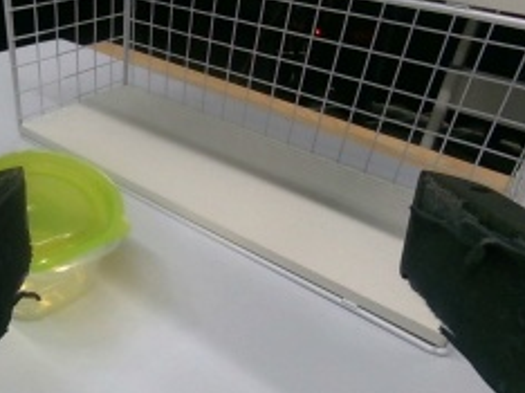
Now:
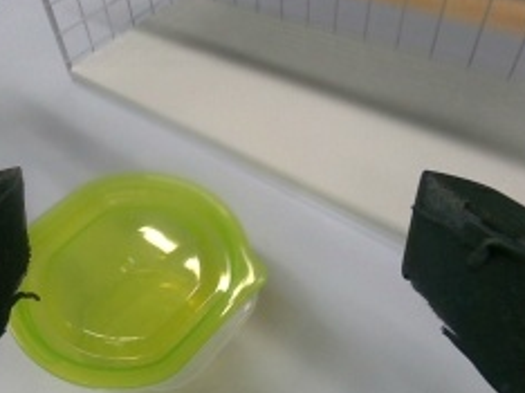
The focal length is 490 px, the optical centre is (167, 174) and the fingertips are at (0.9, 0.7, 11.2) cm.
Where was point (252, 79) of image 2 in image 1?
[177, 151]
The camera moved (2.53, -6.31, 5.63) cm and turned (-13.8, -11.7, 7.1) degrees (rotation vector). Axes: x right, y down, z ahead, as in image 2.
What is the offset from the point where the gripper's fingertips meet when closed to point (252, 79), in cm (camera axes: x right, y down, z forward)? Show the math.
Match in image 1: (177, 151)
Lens distortion: small
With the camera's turn undone = (177, 151) rotated by (13.8, 11.7, -7.1) degrees = (271, 19)
Shift in y = 19 - 79 = -60 px
Pixels from centre = 19 - 174 = -155 px
Depth = (focal length * move down - pixels from centre * move ahead) / shift = (490 * (-6.31) - (-155) * 5.63) / (-60) = (-3091.9 - (-872.65)) / (-60) = -2219.25 / (-60) = 37.0 cm
Right of the camera = (x - centre x) * depth / focal length = (252 - 167) * 37.0 / 490 = 6.4 cm
Down from the camera = (y - centre y) * depth / focal length = (79 - 174) * 37.0 / 490 = -7.2 cm
From the fingertips = (right, down, depth) - fingertips = (6.4, -7.2, 37.0) - (0.9, 0.7, 11.2) = (5.5, -7.9, 25.8) cm
Between the fingers? no
